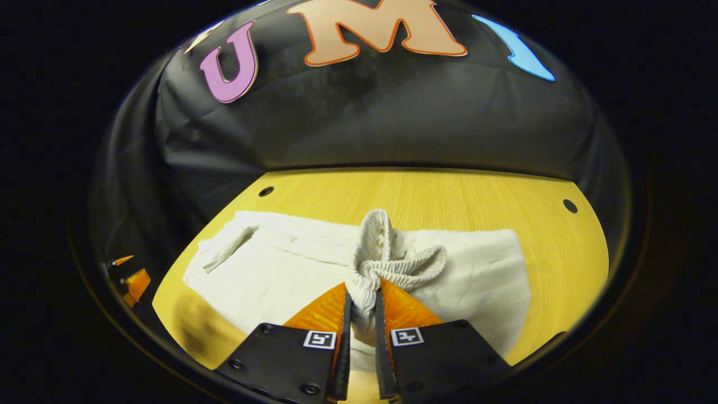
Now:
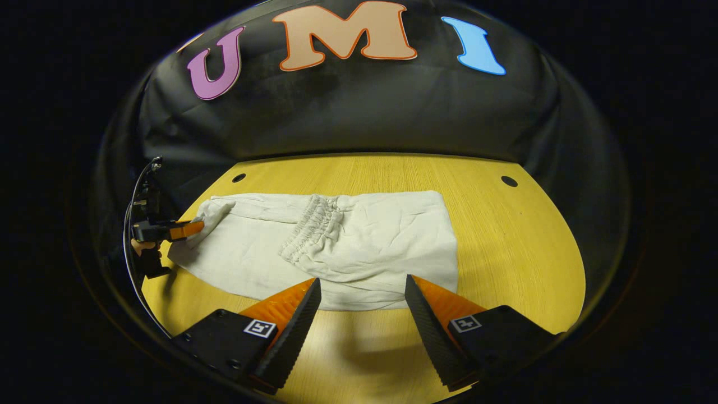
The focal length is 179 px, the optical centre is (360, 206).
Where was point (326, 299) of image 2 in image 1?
hidden
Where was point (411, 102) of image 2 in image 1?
[468, 107]
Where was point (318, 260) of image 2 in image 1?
hidden
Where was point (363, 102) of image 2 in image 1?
[414, 105]
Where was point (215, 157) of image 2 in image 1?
[241, 165]
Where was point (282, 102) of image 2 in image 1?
[315, 104]
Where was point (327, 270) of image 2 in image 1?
hidden
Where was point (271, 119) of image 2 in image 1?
[303, 124]
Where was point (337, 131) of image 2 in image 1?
[383, 140]
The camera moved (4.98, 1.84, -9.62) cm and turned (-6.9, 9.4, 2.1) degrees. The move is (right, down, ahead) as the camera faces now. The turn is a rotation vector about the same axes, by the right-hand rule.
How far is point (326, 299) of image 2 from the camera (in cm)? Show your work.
Match in image 1: hidden, so can't triangulate
Estimated depth ~ 20.3 cm
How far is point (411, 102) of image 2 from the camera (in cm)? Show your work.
Match in image 1: (468, 107)
Lens distortion: too large to triangulate
Estimated depth ~ 39.3 cm
